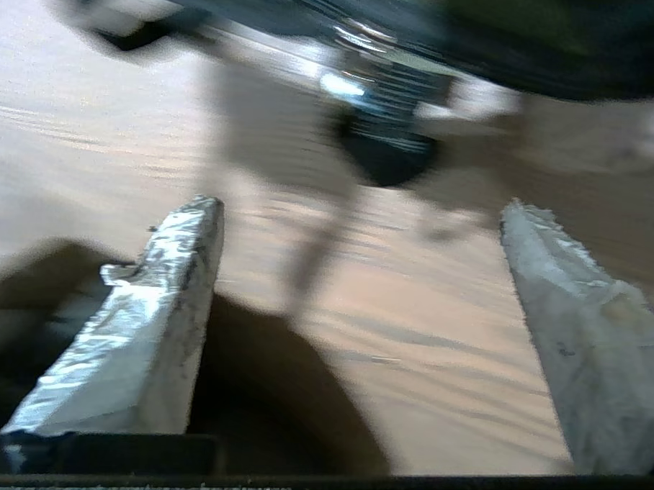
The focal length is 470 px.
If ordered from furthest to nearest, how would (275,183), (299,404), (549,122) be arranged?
(299,404)
(275,183)
(549,122)

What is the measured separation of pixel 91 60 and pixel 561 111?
1.091ft

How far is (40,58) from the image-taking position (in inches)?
14.11

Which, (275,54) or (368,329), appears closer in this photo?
(275,54)

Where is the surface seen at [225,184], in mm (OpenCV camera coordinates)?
(-81, -48, 368)

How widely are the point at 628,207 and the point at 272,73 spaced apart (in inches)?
9.75

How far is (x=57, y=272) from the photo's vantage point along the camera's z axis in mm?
460

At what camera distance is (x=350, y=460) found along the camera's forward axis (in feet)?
1.552

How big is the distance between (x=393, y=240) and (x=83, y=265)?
304mm

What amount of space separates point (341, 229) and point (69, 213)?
0.257 metres

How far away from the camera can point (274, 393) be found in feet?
1.506

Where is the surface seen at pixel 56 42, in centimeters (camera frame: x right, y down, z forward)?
(-20.6, -15.4, 34.8)

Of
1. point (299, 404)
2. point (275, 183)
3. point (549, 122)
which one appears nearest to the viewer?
point (549, 122)

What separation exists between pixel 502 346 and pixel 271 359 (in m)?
0.207

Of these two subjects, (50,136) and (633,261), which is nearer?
(633,261)

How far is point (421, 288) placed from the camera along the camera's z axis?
1.188 feet

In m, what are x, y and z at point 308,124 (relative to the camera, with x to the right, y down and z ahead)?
(-0.013, -0.085, 0.327)

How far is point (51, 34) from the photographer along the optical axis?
346mm

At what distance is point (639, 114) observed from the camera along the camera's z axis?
26.7 centimetres

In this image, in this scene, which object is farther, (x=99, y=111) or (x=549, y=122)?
(x=99, y=111)

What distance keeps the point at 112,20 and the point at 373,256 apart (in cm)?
23.4

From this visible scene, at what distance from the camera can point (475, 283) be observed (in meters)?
0.345

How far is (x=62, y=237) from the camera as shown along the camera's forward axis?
0.440 meters
